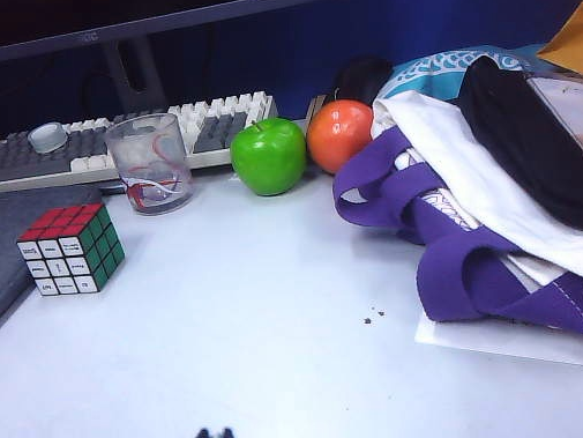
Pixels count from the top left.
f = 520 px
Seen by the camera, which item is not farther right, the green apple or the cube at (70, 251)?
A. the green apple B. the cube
B
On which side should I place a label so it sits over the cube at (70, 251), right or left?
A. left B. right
A
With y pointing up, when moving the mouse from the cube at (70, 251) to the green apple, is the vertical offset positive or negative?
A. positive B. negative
A
